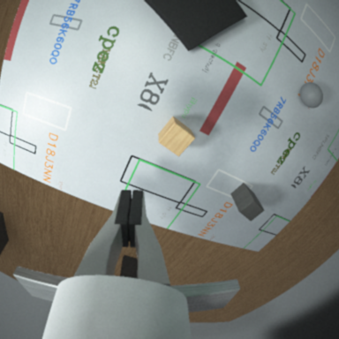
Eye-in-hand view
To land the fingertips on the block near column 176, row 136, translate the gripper 4.5 centimeters to the right, 1.5 centimeters up and 11.0 centimeters forward.
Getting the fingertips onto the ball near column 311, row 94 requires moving 24.1 centimeters to the right, 9.4 centimeters up and 10.1 centimeters forward.
